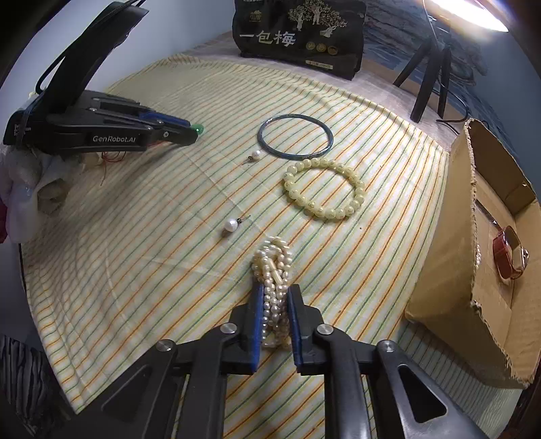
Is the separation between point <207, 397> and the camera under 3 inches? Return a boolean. True
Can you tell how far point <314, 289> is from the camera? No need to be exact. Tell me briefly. The depth is 5 inches.
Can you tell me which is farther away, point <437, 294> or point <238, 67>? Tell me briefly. I'd go with point <238, 67>.
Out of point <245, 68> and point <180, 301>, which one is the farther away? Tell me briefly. Point <245, 68> sits farther back.
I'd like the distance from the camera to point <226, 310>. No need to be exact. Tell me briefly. Its depth is about 5 inches.
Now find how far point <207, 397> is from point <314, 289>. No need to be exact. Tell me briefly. They're about 4 inches apart.
